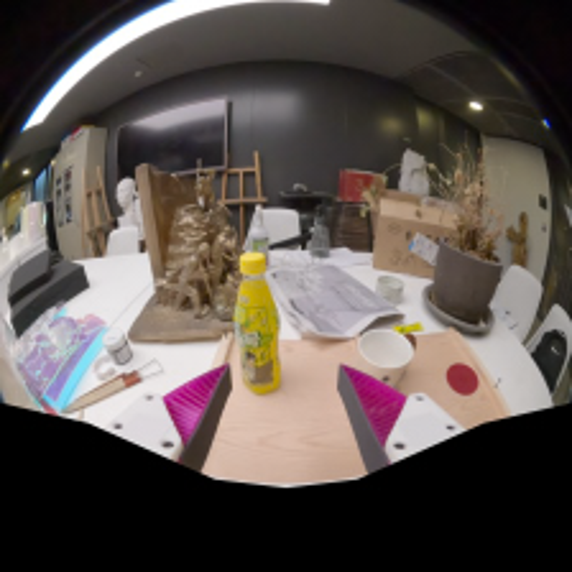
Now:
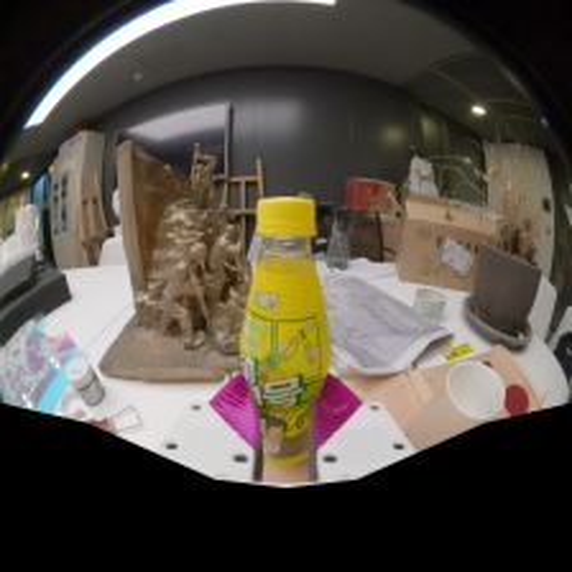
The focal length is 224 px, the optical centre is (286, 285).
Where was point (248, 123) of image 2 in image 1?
[246, 116]
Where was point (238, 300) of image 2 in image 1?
[233, 282]
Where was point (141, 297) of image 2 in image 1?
[161, 282]
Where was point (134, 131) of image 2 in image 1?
[135, 125]
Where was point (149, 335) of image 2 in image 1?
[166, 310]
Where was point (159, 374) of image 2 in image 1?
[176, 335]
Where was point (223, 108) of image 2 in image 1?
[222, 102]
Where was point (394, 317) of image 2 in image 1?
[355, 298]
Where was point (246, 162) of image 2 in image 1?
[244, 153]
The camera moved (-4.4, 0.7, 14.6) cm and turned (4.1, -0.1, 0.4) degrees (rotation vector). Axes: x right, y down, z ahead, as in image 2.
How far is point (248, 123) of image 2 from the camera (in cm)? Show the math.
In image 1: (246, 116)
Lens distortion: too large to triangulate
Depth by eye ≈ 185.2 cm
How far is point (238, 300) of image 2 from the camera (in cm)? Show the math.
In image 1: (233, 282)
Lens distortion: small
Corrected for the turn = (233, 282) rotated by (-4.1, 0.1, -0.4) degrees = (233, 298)
Shift in x = 233 − 238 = -5 px, too small to triangulate
Depth by eye ≈ 45.5 cm
